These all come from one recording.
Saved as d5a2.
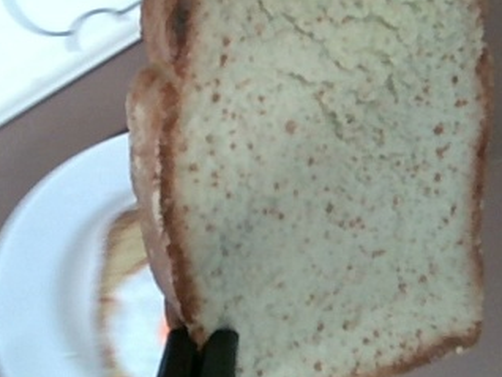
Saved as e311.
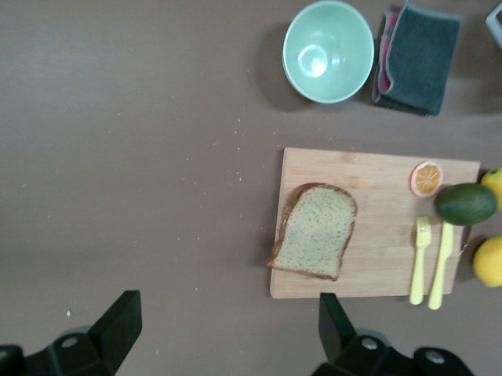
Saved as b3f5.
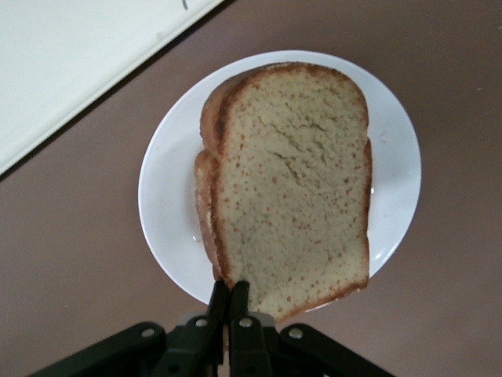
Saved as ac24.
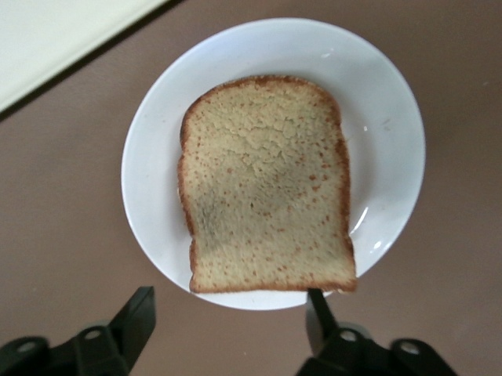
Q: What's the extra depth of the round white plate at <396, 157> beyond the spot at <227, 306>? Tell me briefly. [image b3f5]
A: 4.1 in behind.
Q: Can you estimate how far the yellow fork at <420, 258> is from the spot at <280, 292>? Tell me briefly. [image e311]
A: ~9.5 in
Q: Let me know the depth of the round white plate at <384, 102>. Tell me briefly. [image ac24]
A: Looks like 8.4 in.
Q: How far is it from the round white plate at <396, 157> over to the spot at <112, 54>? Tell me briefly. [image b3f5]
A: Best guess: 8.9 in.
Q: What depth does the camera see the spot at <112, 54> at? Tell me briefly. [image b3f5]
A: Approximately 8.3 in.
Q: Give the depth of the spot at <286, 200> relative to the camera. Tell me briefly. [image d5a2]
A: It's about 5.8 in away.
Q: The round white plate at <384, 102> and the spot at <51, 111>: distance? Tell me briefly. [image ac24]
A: They're about 9.2 in apart.
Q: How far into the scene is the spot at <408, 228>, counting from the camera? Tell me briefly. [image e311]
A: Roughly 19.4 in.
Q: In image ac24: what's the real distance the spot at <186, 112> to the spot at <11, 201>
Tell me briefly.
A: Around 6.1 in.
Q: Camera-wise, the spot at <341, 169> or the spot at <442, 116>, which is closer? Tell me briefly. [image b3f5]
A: The spot at <341, 169> is closer.
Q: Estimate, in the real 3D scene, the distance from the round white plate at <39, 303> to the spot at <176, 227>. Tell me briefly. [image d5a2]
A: approx 8.9 in
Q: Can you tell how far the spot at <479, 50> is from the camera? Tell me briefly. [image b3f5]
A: It's 9.6 in away.
